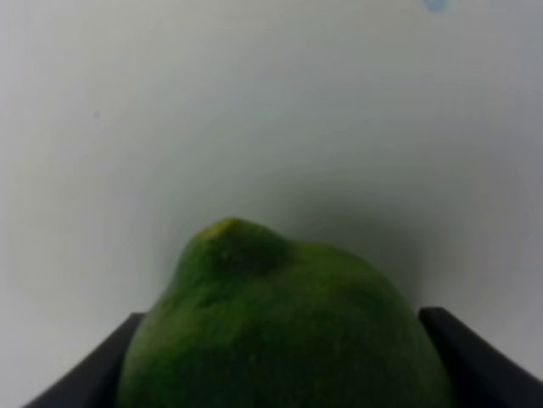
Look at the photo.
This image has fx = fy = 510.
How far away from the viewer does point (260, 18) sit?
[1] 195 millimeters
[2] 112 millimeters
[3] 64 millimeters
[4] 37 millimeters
2
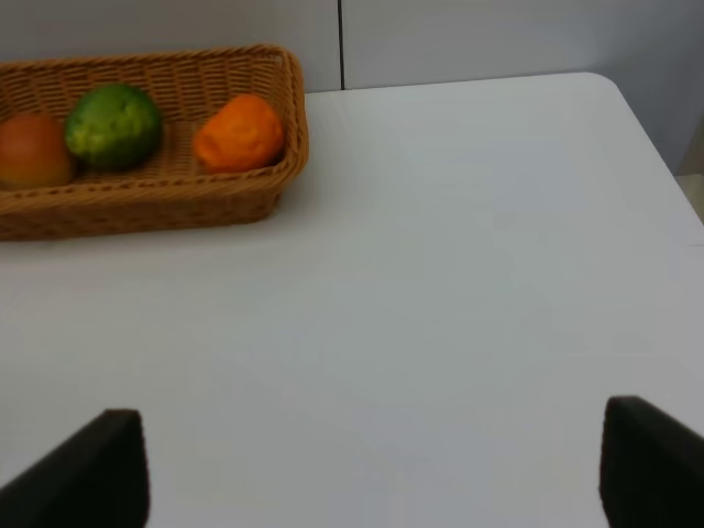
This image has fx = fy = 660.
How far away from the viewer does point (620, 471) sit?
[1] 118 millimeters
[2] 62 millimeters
1
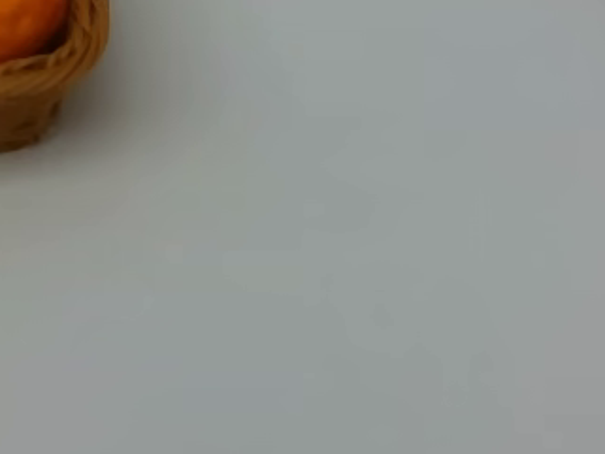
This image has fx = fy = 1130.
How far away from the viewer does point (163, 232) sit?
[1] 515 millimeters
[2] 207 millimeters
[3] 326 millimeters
1
